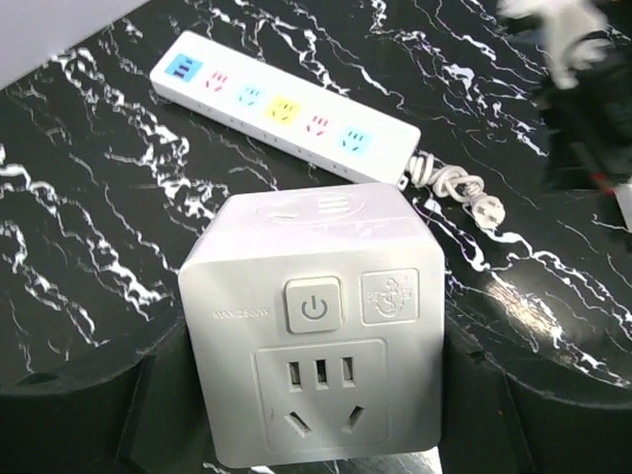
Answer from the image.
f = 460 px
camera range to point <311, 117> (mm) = 496
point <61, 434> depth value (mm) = 54
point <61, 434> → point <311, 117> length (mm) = 468
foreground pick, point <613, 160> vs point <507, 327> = point <613, 160>
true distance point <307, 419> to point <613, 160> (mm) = 312
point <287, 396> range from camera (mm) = 108
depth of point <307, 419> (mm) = 110
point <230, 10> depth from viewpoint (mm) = 595
